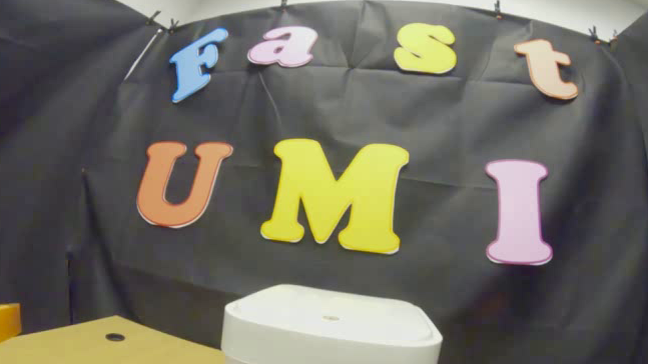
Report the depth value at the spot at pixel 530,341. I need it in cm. Approximately 55.9 cm.
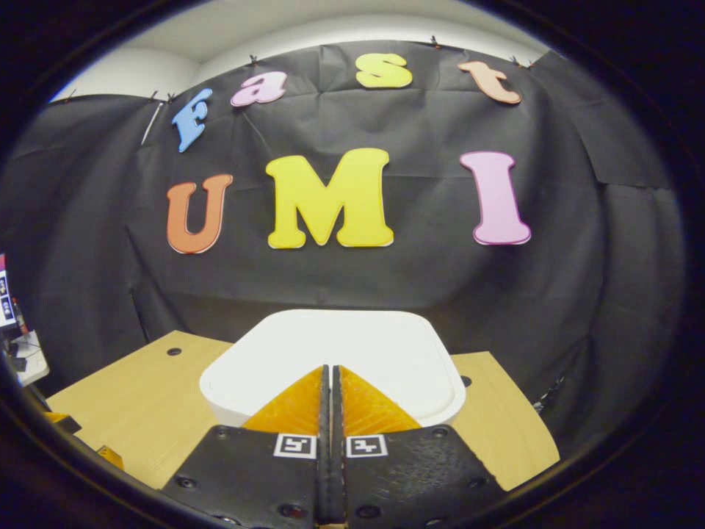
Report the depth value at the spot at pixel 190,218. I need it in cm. Approximately 65.5 cm.
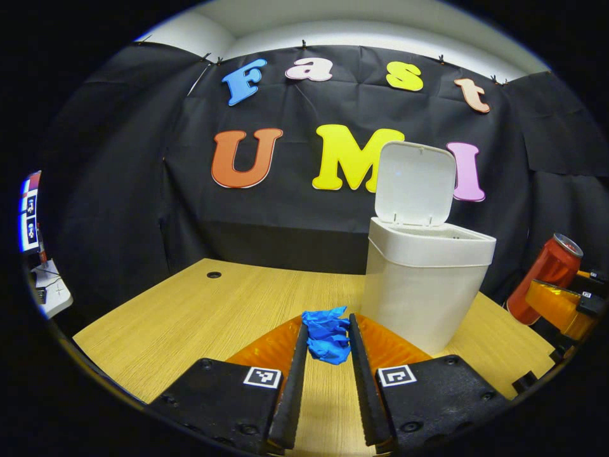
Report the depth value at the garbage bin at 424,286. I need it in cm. Approximately 22.0 cm.
